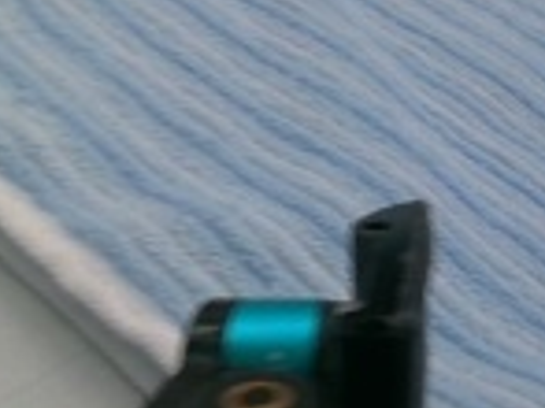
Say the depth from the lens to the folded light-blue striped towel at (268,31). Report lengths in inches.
9
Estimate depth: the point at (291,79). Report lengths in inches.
9
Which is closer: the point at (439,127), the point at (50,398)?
point at (50,398)
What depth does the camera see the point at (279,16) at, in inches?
10
